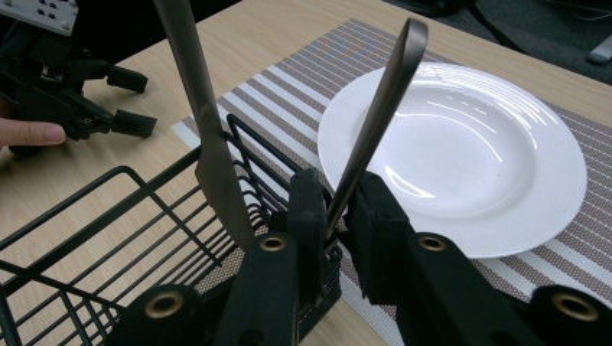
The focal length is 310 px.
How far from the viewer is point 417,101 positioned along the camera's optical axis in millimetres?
318

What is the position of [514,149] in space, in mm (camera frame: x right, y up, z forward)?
(183, 21, 273)

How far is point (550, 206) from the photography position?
0.224m

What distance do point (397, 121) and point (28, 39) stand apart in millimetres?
332

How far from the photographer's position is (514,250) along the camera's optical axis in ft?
0.672

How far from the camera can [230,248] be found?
0.250 metres

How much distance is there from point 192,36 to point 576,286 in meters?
0.290

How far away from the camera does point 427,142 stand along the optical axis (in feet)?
0.980

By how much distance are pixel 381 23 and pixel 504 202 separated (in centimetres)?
30.9

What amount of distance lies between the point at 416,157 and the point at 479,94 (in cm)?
9.1

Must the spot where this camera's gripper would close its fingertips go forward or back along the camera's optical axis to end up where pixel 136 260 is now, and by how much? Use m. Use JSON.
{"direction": "forward", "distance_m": 0.049}

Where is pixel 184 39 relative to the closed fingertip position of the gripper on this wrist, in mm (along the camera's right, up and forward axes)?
(-54, 56, 5)

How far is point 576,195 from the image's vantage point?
22.5cm

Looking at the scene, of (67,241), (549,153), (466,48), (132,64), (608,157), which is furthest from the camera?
(132,64)

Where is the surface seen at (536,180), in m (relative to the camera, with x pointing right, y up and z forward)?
(0.181, -0.006, 0.244)

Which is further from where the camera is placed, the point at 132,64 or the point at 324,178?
the point at 132,64

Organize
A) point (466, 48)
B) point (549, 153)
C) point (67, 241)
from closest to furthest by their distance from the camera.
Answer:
point (67, 241) < point (549, 153) < point (466, 48)

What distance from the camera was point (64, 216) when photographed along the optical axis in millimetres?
289

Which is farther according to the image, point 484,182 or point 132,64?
point 132,64

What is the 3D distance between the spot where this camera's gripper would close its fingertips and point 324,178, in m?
0.181

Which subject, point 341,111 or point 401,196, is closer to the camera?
point 401,196

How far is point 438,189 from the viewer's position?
26.8cm

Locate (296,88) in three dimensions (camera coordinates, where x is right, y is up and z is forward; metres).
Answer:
(-0.010, 0.099, 0.370)

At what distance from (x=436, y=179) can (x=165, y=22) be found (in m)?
0.238

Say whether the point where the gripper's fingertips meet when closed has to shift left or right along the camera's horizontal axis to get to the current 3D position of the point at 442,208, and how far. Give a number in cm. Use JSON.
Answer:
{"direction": "right", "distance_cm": 10.3}

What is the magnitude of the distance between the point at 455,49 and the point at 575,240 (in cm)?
25.8

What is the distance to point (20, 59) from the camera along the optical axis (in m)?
0.266
